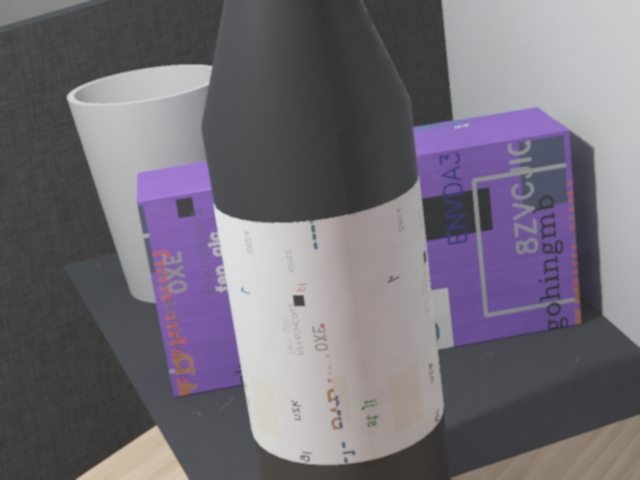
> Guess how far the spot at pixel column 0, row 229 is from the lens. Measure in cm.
77.4 centimetres
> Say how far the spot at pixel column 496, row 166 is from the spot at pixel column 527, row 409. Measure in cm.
9.7 centimetres
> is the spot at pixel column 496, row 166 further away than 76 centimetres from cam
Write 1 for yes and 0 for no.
0
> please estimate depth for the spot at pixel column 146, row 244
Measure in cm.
47.2 centimetres
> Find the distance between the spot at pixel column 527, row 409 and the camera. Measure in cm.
44.9 centimetres
